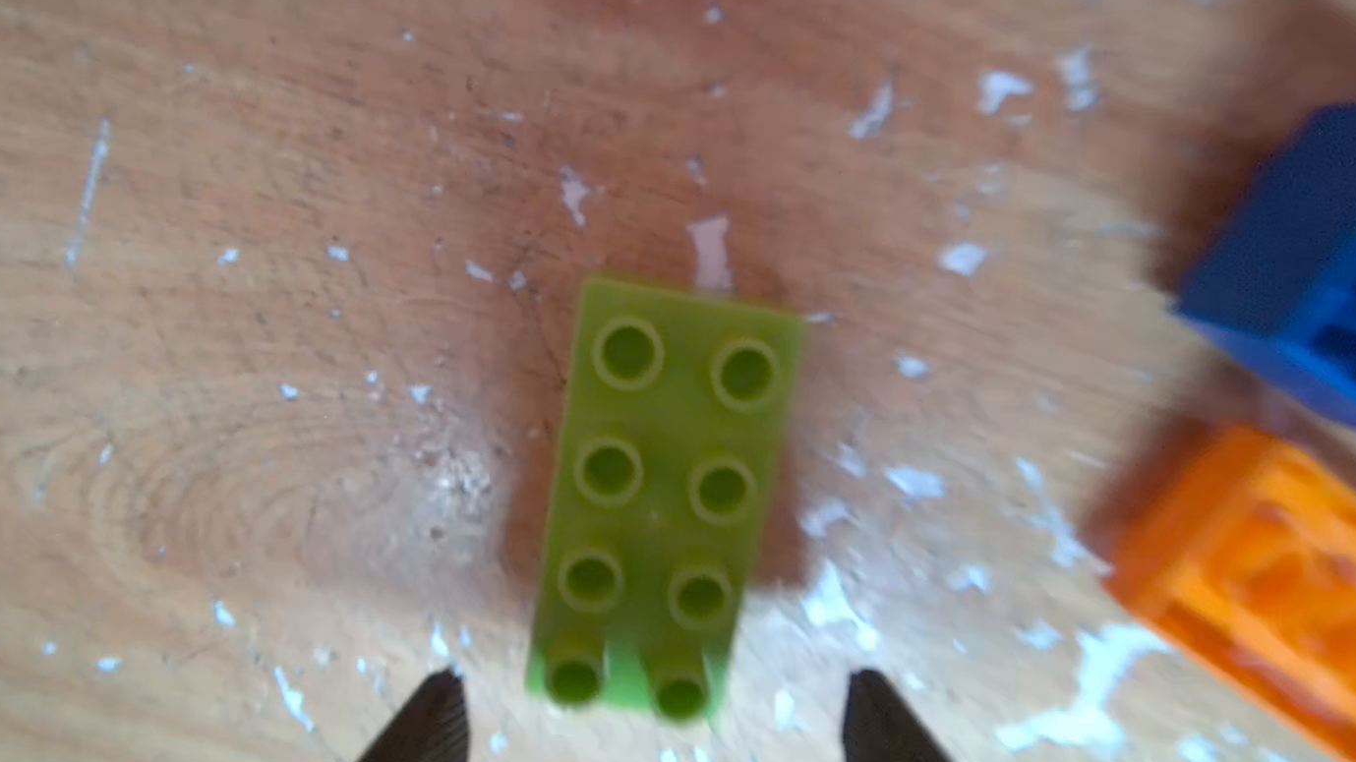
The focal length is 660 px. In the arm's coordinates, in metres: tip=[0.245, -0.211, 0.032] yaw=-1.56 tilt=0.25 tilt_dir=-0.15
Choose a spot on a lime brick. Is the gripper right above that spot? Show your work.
Lime brick: at (666, 495)
Where the gripper would land: (649, 702)
Error right in the image: about 0.002 m
Error up in the image: about 0.029 m
Image right, in the arm's axes = (cos(yaw), sin(yaw)) = (cos(-1.56), sin(-1.56)) = (0.011, -1.000)
Image up, in the arm's axes = (-sin(yaw), cos(yaw)) = (1.000, 0.011)
Move = error right * image right + error up * image up = 0.002 * (0.011, -1.000) + 0.029 * (1.000, 0.011) = (0.029, -0.002) m
New position = tip + move = (0.245, -0.211) + (0.029, -0.002) = (0.274, -0.213) m
Length of the move = sqrt(0.029^2 + (-0.002)^2) = 0.029 m
Lined up (within 0.02 m)? 0.029 >= 0.02, so no
